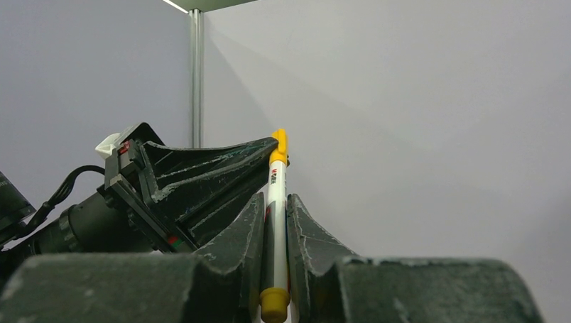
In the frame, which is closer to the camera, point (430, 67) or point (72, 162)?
point (72, 162)

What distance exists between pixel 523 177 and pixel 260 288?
27.70 inches

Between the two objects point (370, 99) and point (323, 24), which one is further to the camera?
point (323, 24)

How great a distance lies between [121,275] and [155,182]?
0.158 meters

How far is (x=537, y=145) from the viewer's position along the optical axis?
60.4cm

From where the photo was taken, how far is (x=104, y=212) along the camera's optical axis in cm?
19.1

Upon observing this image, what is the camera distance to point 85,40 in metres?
0.685

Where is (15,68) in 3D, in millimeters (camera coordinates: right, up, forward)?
(-511, 176, 568)

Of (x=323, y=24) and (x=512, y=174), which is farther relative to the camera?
(x=323, y=24)

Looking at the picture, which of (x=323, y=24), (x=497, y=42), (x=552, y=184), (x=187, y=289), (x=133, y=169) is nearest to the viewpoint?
(x=187, y=289)

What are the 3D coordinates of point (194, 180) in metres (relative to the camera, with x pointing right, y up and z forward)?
(-0.053, -0.011, 0.177)

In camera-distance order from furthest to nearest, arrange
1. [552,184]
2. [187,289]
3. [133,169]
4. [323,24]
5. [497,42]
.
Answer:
[323,24]
[497,42]
[552,184]
[133,169]
[187,289]

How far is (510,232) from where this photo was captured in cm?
62.2

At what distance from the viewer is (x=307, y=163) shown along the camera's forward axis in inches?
32.09

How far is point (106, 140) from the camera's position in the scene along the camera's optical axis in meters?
0.265

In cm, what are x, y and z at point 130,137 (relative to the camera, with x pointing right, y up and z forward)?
(-12.5, 1.9, 24.3)

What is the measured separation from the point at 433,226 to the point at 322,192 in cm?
26.6

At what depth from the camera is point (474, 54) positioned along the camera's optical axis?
0.655 metres

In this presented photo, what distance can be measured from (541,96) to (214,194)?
698mm

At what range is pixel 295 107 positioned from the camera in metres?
0.831

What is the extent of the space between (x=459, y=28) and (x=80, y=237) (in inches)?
30.50

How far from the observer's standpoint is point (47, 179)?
1.953ft

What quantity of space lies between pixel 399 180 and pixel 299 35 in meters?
0.461
